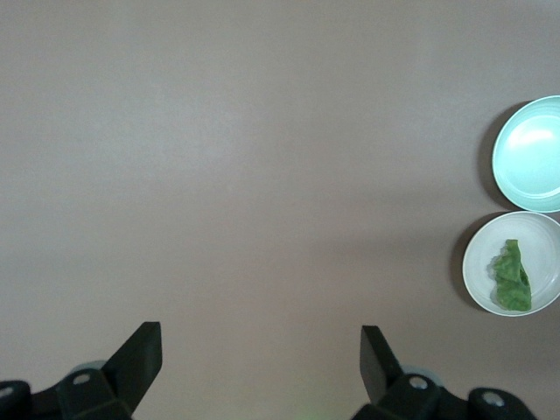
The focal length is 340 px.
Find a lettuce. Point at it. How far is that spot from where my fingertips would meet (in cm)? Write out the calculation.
Where the fingertips would meet: pixel (261, 342), depth ~ 16.4 cm
Lettuce: pixel (510, 277), depth ~ 59.8 cm
Ahead = object depth - fingertip depth = 59.8 - 16.4 = 43.4 cm
Right of the fingertips ~ 41.5 cm
Down from the fingertips ~ 5.2 cm
Straight-line distance = sqrt(ahead**2 + right**2 + down**2) = sqrt(43.4**2 + 41.5**2 + 5.2**2) = 60.3 cm
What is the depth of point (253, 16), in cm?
57.3
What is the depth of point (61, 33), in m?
0.583
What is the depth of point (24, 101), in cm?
60.2
